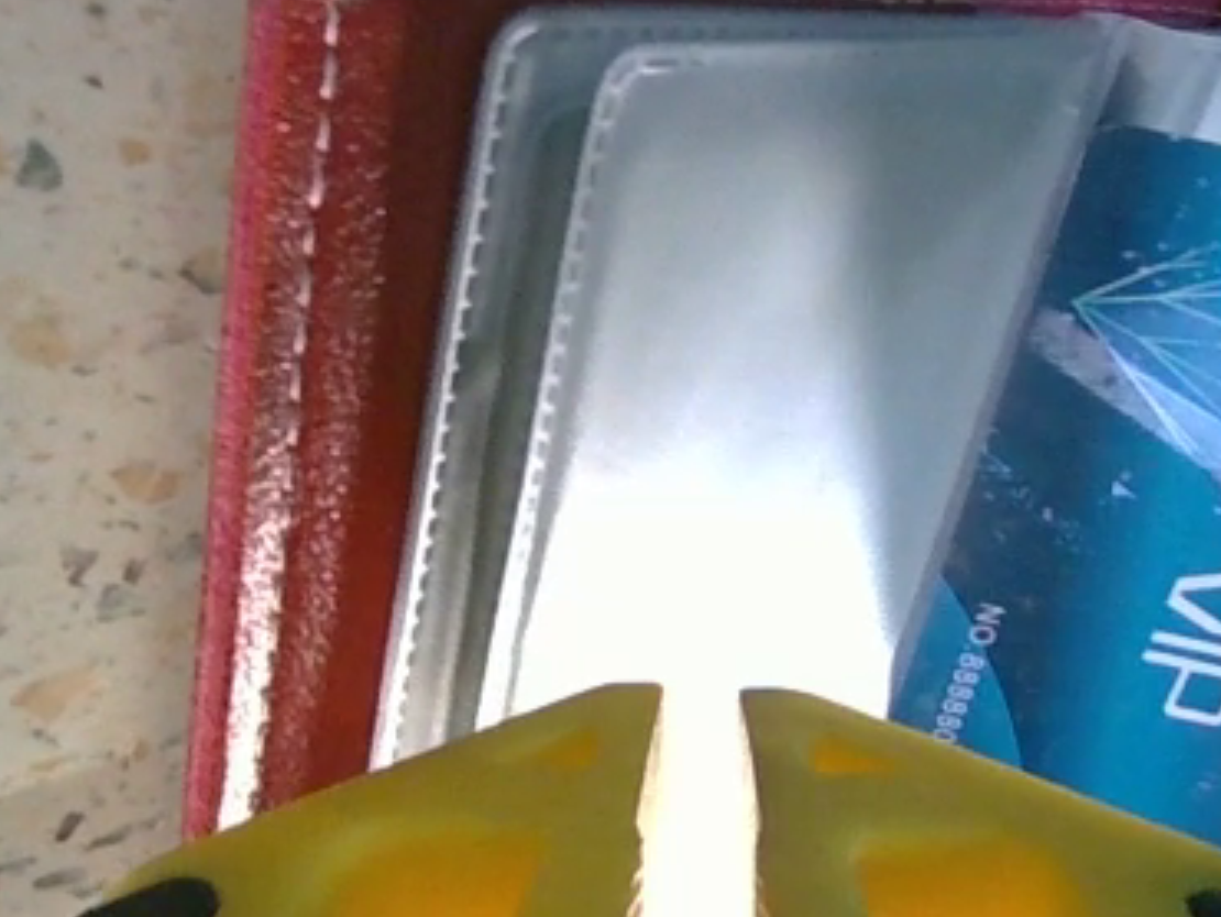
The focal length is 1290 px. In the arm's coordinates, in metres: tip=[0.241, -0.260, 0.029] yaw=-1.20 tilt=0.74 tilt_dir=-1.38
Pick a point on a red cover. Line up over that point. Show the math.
Red cover: pixel (377, 4)
Going straight down, the gripper lands at: (603, 660)
Error right in the image ≈ -0.009 m
Error up in the image ≈ 0.056 m
Image right, in the arm's axes = (cos(yaw), sin(yaw)) = (cos(-1.20), sin(-1.20)) = (0.362, -0.932)
Image up, in the arm's axes = (-sin(yaw), cos(yaw)) = (0.932, 0.362)
Move = error right × image right + error up × image up = -0.009 × (0.362, -0.932) + 0.056 × (0.932, 0.362) = (0.049, 0.029) m
Target = tip + move = (0.241, -0.260) + (0.049, 0.029) = (0.290, -0.231) m
Distance to move = √(0.049² + 0.029²) = 0.057 m
Lined up to begin with (within 0.02 m)? 0.057 ≥ 0.02, so no
